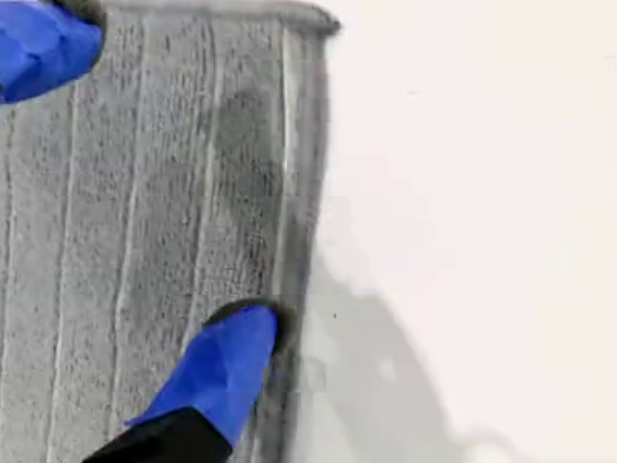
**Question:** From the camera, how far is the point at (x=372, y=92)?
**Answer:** 13.6 cm

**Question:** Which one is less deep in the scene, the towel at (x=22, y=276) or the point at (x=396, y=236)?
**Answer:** the point at (x=396, y=236)

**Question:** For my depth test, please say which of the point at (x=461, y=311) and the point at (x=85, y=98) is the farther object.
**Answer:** the point at (x=85, y=98)

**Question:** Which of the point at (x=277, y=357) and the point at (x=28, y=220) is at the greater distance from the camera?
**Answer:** the point at (x=28, y=220)

